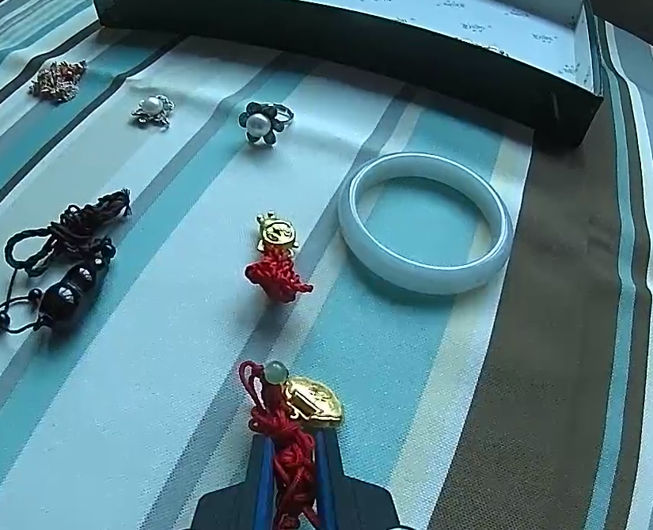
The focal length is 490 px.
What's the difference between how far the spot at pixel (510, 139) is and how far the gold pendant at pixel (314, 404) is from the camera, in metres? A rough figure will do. Relative to the gold pendant at pixel (314, 404), the spot at pixel (510, 139) is further back by 0.10 m.
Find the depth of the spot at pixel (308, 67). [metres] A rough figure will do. Measured from the camera, the spot at pixel (308, 67) is 0.26 m away.
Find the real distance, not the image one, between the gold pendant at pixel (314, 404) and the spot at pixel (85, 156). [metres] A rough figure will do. The vector from the gold pendant at pixel (314, 404) to the spot at pixel (85, 156) has a length of 0.17 m.
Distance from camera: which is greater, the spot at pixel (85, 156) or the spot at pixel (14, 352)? Of the spot at pixel (85, 156) and the spot at pixel (14, 352), the camera is farther from the spot at pixel (85, 156).
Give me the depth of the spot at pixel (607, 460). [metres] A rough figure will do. The spot at pixel (607, 460) lies at roughly 0.14 m from the camera.
